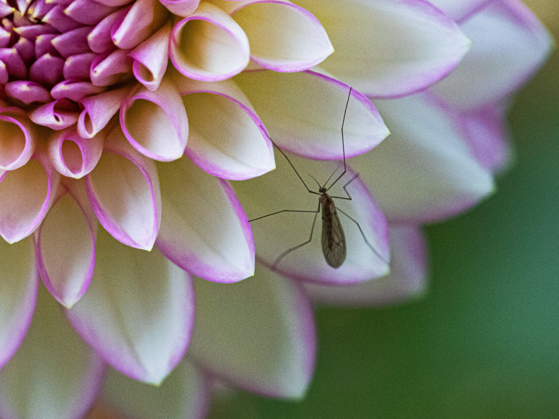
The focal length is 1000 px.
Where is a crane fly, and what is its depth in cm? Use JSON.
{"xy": [326, 211], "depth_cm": 12.3}
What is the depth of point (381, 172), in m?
0.128
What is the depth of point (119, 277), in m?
0.126
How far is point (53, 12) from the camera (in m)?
0.115
